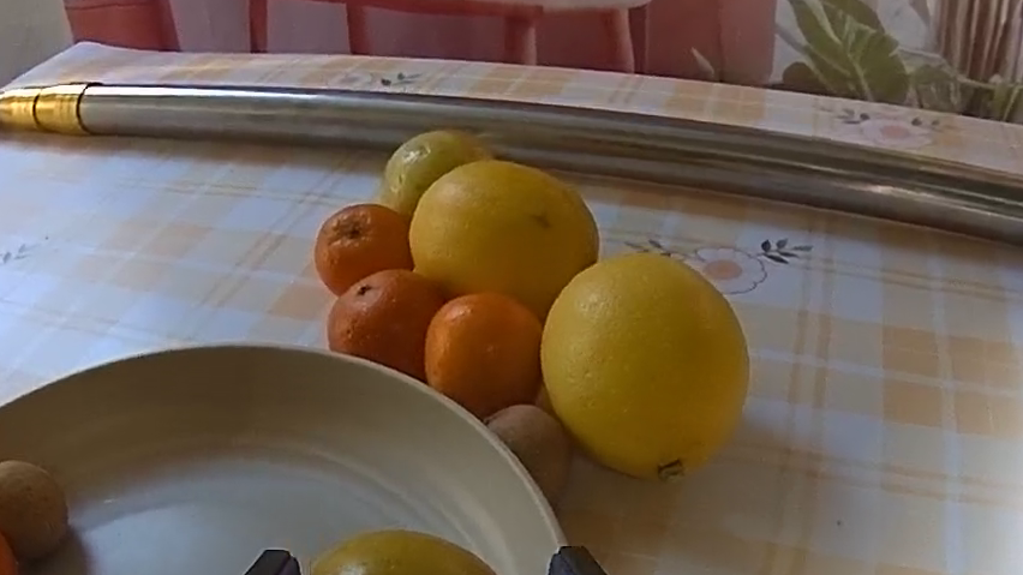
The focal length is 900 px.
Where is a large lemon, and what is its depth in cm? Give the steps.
Location: (642, 355)
Edge pixels: (645, 253), (645, 477)
Apparent span = 477 - 253 = 224 px
Real span ≈ 5.8 cm
Depth = focal length × real span / apparent span = 900 × 5.8 / 224 = 23.3 cm
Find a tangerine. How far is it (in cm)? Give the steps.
Location: (382, 317)
Edge pixels: (336, 299), (426, 329)
Apparent span = √((426 - 336)² + (329 - 299)²) = 95 px
Real span ≈ 2.9 cm
Depth = focal length × real span / apparent span = 900 × 2.9 / 95 = 27.5 cm
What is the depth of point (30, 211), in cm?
41.4
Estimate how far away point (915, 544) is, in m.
0.207
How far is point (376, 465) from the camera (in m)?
0.239
